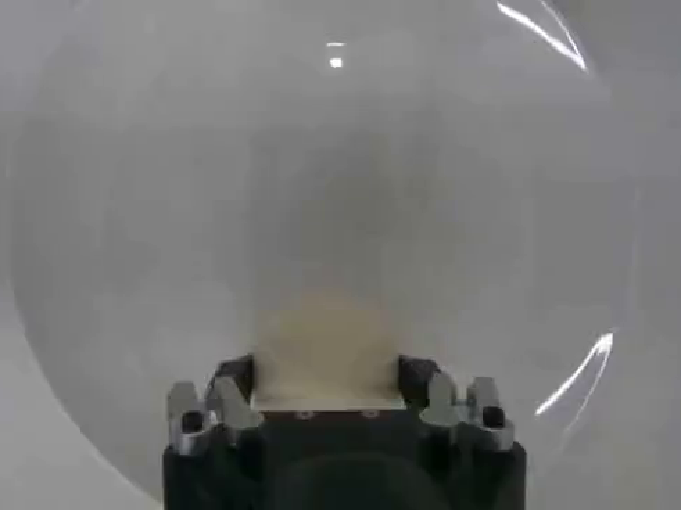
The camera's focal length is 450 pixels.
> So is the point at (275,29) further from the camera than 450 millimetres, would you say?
No
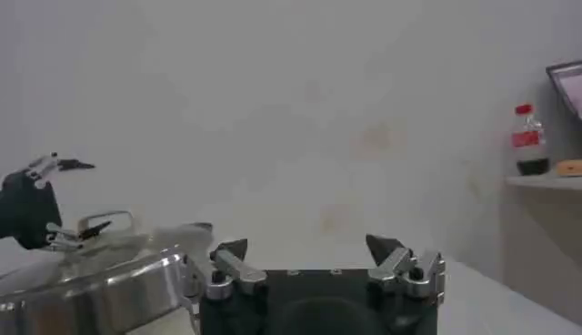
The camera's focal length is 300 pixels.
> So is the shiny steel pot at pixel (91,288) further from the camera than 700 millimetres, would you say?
No
